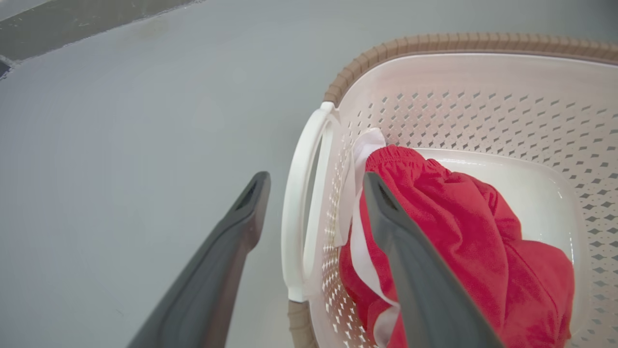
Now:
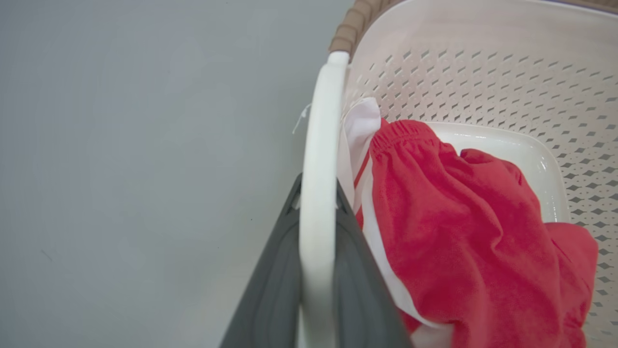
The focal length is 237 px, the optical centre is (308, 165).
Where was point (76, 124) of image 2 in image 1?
[157, 191]
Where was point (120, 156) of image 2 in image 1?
[197, 210]
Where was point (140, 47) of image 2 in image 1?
[195, 119]
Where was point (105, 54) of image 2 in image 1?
[169, 130]
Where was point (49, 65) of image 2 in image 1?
[127, 149]
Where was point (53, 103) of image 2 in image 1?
[135, 178]
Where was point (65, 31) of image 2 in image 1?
[134, 119]
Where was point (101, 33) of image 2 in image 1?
[162, 115]
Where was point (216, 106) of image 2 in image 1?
[264, 153]
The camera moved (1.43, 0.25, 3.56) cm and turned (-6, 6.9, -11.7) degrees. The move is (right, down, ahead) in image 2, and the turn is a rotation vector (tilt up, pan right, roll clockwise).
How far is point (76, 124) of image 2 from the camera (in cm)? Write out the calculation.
In image 1: (157, 191)
Lens distortion: too large to triangulate
Depth ≈ 22.9 cm
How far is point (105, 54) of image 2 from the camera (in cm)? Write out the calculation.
In image 1: (169, 130)
Lens distortion: too large to triangulate
Depth ≈ 24.7 cm
